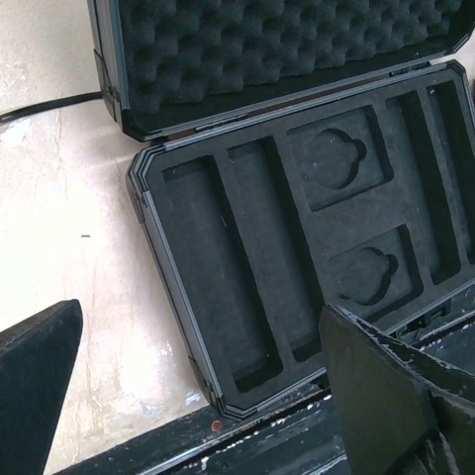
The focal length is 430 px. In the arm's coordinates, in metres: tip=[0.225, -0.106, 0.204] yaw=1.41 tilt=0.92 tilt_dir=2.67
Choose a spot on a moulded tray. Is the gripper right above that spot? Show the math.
Moulded tray: at (316, 207)
Where the gripper would land: (114, 275)
Gap right in the image ≈ 0.154 m
Gap up in the image ≈ 0.056 m
Image right, in the arm's axes = (cos(yaw), sin(yaw)) = (cos(1.41), sin(1.41)) = (0.160, 0.987)
Image up, in the arm's axes = (-sin(yaw), cos(yaw)) = (-0.987, 0.160)
Move = gap right × image right + gap up × image up = 0.154 × (0.160, 0.987) + 0.056 × (-0.987, 0.160) = (-0.031, 0.161) m
Goal = tip + move = (0.225, -0.106) + (-0.031, 0.161) = (0.194, 0.055) m
Distance to move = √((-0.031)² + 0.161²) = 0.164 m
Lined up (within 0.02 m)? 0.164 ≥ 0.02, so no
